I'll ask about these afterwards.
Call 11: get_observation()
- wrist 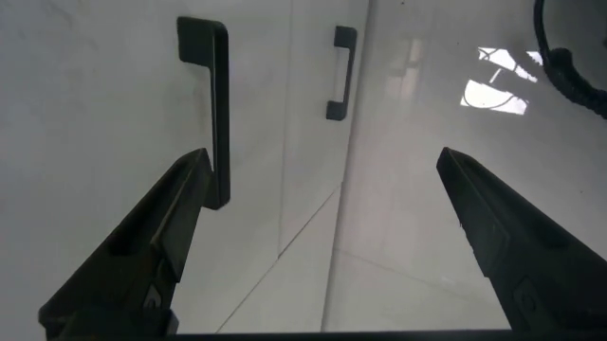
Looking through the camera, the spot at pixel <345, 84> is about 34.7cm away.
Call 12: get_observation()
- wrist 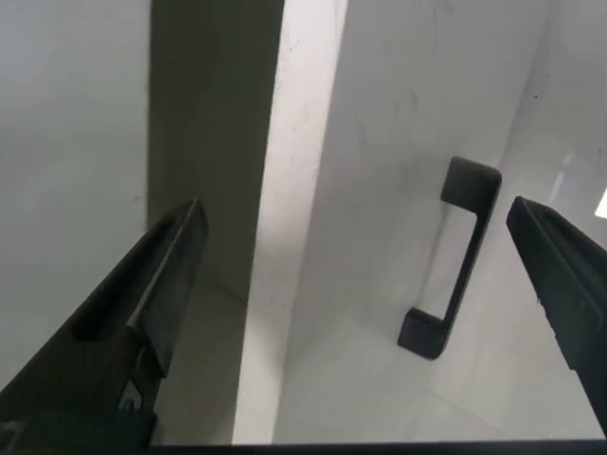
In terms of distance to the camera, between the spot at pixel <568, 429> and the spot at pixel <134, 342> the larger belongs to the spot at pixel <568, 429>.
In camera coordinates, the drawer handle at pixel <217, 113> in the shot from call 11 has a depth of 16.1cm.
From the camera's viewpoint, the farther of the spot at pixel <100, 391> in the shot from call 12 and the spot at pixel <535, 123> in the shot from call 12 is the spot at pixel <535, 123> in the shot from call 12.
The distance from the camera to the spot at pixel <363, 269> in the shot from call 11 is 68.5cm.
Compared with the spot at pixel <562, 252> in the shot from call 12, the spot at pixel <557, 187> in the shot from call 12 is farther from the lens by 42.2cm.
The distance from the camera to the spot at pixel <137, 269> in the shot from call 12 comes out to 9.6cm.
